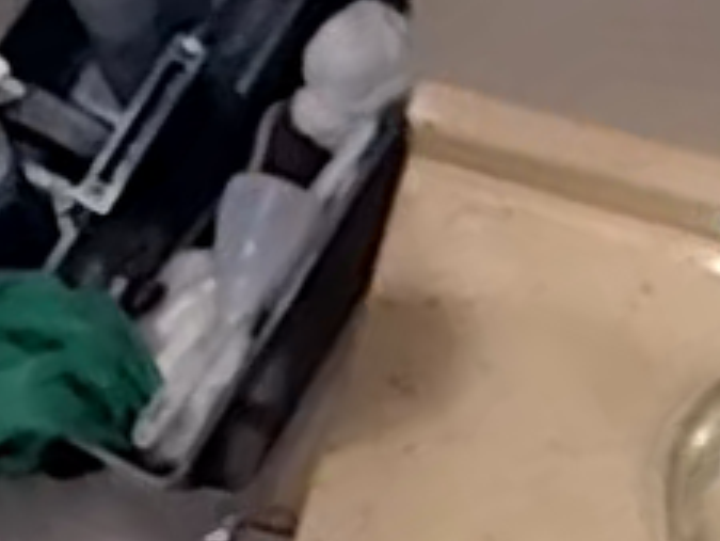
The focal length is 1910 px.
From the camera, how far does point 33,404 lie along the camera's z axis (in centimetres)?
127.7

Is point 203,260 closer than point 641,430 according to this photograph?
No

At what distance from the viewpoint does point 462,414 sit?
0.69 m

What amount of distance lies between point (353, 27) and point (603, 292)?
68.8 centimetres

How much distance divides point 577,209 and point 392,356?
0.09 meters

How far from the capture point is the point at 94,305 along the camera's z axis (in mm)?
1306

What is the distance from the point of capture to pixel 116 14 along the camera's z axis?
4.596 ft

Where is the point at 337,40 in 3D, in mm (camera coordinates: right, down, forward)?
(-15, -163, 1361)

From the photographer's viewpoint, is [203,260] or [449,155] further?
[203,260]

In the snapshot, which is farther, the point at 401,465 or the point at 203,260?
the point at 203,260

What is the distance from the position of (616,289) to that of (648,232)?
26 millimetres

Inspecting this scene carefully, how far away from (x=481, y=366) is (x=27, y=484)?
0.74m

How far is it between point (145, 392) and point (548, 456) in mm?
608

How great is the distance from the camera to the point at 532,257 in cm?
70.8

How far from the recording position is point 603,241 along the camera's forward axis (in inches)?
27.92

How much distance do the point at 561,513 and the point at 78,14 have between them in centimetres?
80.1

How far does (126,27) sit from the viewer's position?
1406 mm

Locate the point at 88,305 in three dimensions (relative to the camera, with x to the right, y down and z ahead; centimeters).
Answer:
(-18.4, 2.4, 130.5)

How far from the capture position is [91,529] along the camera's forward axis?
4.512 ft

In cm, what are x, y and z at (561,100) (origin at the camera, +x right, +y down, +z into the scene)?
(6.9, -5.8, 64.9)

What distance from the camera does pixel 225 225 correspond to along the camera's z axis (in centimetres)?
132.3
